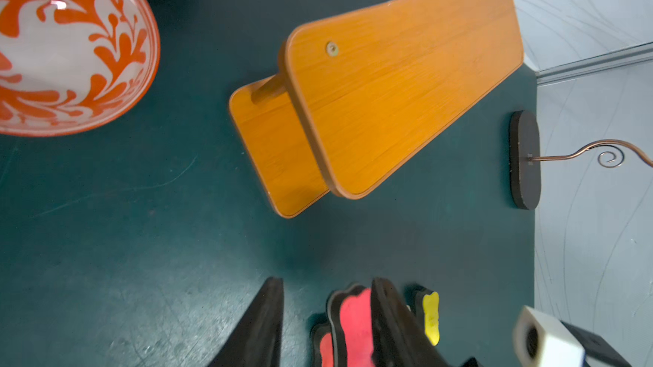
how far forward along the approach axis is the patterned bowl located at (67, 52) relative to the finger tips 12.3cm
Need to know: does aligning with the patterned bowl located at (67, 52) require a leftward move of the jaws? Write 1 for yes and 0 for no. 1
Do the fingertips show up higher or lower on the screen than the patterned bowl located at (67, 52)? lower
